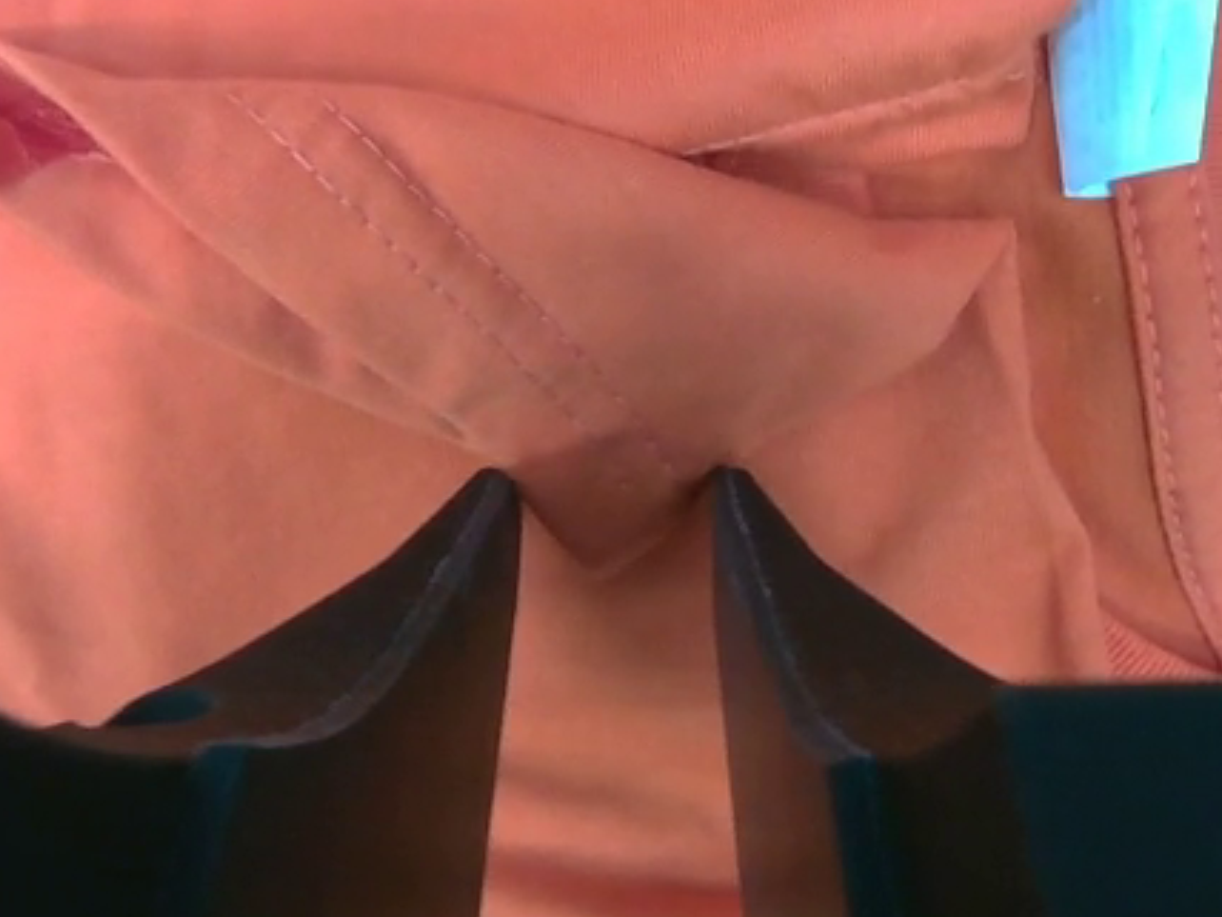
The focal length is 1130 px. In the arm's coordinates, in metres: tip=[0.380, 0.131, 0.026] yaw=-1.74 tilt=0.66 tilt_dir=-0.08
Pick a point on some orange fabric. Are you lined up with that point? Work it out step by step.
Orange fabric: pixel (352, 84)
Spot straight below the gripper: (611, 492)
Gap right in the picture ~ -0.029 m
Gap up in the picture ~ 0.054 m
Picture right, in the arm's axes = (cos(yaw), sin(yaw)) = (cos(-1.74), sin(-1.74)) = (-0.168, -0.986)
Picture up, in the arm's axes = (-sin(yaw), cos(yaw)) = (0.986, -0.168)
Move = gap right * picture right + gap up * picture up = -0.029 * (-0.168, -0.986) + 0.054 * (0.986, -0.168) = (0.058, 0.020) m
Goal = tip + move = (0.380, 0.131) + (0.058, 0.020) = (0.438, 0.151) m
Length of the move = sqrt(0.058**2 + 0.020**2) = 0.061 m
Lined up (within 0.02 m)? 0.061 >= 0.02, so no
